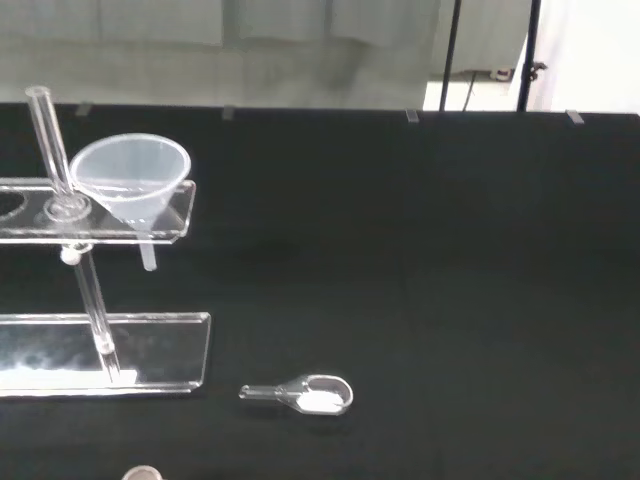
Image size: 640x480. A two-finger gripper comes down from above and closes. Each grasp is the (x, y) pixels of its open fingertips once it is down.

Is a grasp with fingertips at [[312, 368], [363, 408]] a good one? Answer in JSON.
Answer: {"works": false, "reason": "slips"}

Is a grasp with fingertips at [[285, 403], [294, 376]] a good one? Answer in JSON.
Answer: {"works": true}

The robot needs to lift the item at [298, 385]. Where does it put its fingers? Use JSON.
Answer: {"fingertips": [[286, 375], [355, 419]]}

